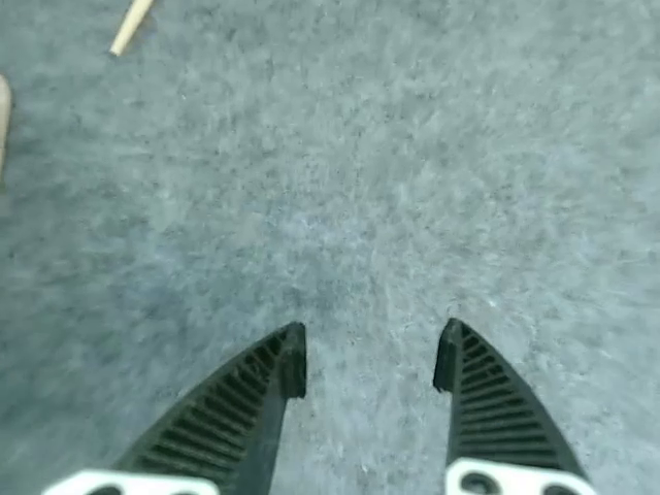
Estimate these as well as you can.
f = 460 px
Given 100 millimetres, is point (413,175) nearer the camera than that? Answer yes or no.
No
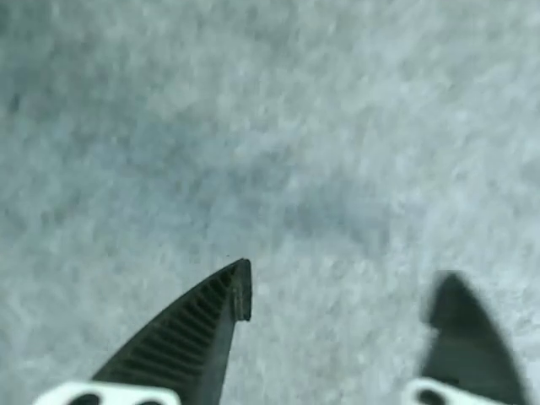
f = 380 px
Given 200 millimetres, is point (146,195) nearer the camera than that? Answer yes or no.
Yes
